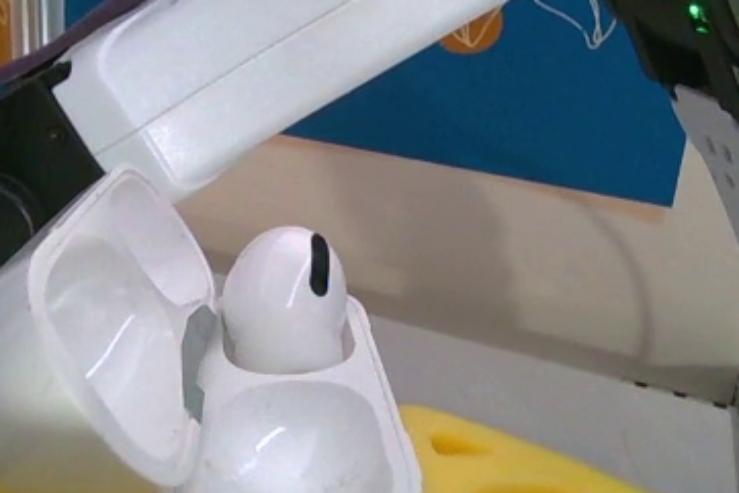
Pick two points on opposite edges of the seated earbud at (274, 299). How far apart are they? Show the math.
True span ≈ 1.4 cm
Opposite edges: (222, 299), (346, 299)
Apparent span = 346 - 222 = 124 px
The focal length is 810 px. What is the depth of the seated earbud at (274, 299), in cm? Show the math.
Depth = focal length * true span / apparent span = 810 * 1.4 / 124 = 9.1 cm
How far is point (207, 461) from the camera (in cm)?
6.6
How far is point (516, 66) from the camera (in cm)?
68.9
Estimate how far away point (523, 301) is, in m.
0.738
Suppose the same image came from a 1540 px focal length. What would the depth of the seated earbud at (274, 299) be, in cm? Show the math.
Depth = focal length * true span / apparent span = 1540 * 1.4 / 124 = 17.4 cm
